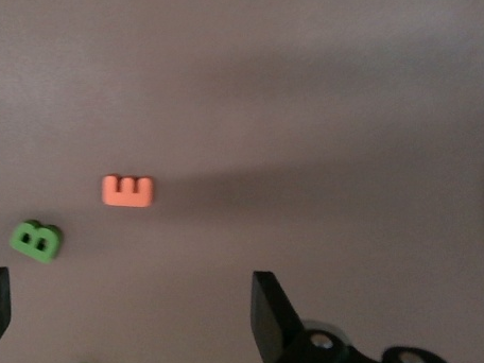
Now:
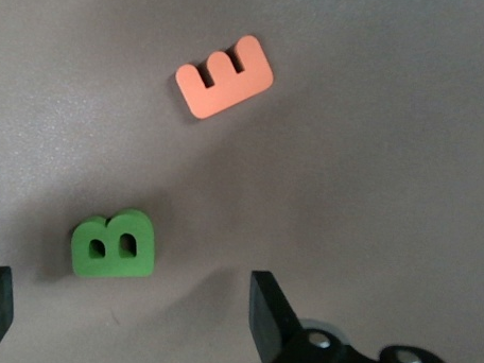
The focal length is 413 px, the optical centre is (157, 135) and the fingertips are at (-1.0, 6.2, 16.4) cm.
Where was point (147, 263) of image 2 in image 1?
[47, 257]
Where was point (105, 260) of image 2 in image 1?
[28, 245]
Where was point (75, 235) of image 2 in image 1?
[19, 225]
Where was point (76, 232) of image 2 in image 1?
[20, 225]
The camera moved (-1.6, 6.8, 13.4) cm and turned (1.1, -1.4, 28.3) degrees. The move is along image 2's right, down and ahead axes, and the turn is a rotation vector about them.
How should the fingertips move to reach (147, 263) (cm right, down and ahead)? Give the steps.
Same point in image 1: (47, 257)
Lens distortion: small
Without the rotation = (47, 257) rotated by (-1.1, 1.4, -28.3) degrees = (130, 300)
Shift in y = 300 − 263 = 37 px
Pixels from centre = 300 − 135 = 165 px
Depth = (focal length × move down − pixels from centre × move ahead) / shift = (413 × 6.8 − 165 × 13.4) / 37 = (2808.4 − 2211) / 37 = 597.4 / 37 = 16.1 cm
Right of the camera = (x − centre x) × depth / focal length = (147 − 157) × 16.1 / 413 = -0.4 cm
Down from the camera = (y − centre y) × depth / focal length = (263 − 135) × 16.1 / 413 = 5.0 cm
Offset = (right, down, depth) − fingertips = (-0.4, 5.0, 16.1) − (-1.0, 6.2, 16.4) = (0.6, -1.2, -0.3) cm
Between the fingers? maybe
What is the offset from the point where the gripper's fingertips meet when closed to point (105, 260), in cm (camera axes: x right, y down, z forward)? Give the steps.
Same point in image 1: (28, 245)
Lens distortion: small
Without the rotation = (28, 245) rotated by (-1.1, 1.4, -28.3) degrees = (107, 298)
Shift in y = 298 − 260 = 38 px
Pixels from centre = 298 − 135 = 163 px
Depth = (focal length × move down − pixels from centre × move ahead) / shift = (413 × 6.8 − 163 × 13.4) / 38 = (2808.4 − 2184.2) / 38 = 624.2 / 38 = 16.4 cm
Right of the camera = (x − centre x) × depth / focal length = (105 − 157) × 16.4 / 413 = -2.1 cm
Down from the camera = (y − centre y) × depth / focal length = (260 − 135) × 16.4 / 413 = 5.0 cm
Offset = (right, down, depth) − fingertips = (-2.1, 5.0, 16.4) − (-1.0, 6.2, 16.4) = (-1.1, -1.2, 0.0) cm
Between the fingers? maybe
